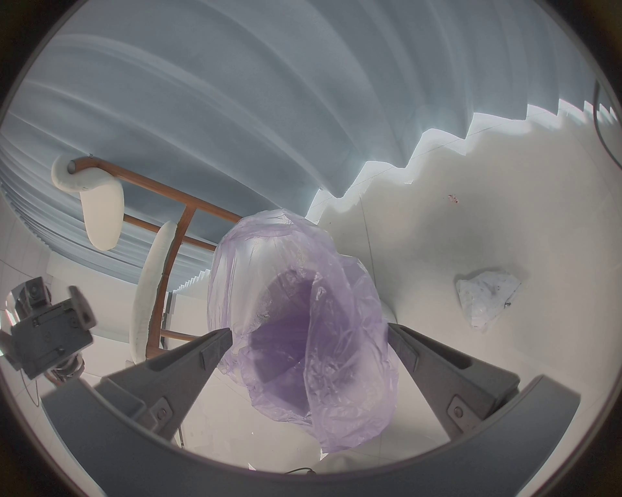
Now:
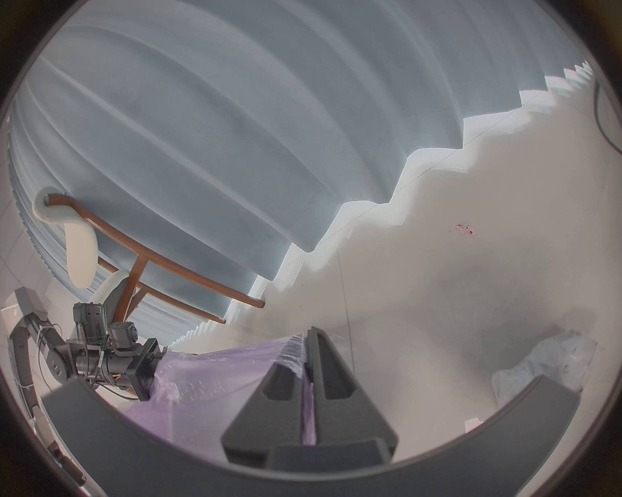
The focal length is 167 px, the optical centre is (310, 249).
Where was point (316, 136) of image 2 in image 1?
[361, 112]
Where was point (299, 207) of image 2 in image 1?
[336, 162]
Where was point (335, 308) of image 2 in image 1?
[360, 239]
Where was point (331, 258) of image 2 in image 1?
[355, 203]
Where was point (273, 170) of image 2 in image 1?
[321, 132]
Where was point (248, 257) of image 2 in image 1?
[285, 200]
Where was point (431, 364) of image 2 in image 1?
[422, 274]
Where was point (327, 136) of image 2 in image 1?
[370, 115]
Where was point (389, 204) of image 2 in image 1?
[404, 169]
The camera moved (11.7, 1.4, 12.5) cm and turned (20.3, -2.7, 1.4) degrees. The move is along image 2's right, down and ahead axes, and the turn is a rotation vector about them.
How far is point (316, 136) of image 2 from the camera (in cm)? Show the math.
In image 1: (361, 112)
Lens distortion: too large to triangulate
Depth: about 26.5 cm
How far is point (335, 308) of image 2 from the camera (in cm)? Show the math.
In image 1: (360, 239)
Lens distortion: small
With the camera's turn undone = (360, 239) rotated by (-20.3, 2.7, -1.4) degrees = (372, 299)
Shift in x = 372 - 335 = 37 px
Pixels from centre = 372 - 310 = 62 px
Depth = (focal length * move right - pixels from centre * move ahead) / shift = (167 * 11.7 - 62 * 12.5) / 37 = (1953.9 - 775) / 37 = 1178.9 / 37 = 31.9 cm
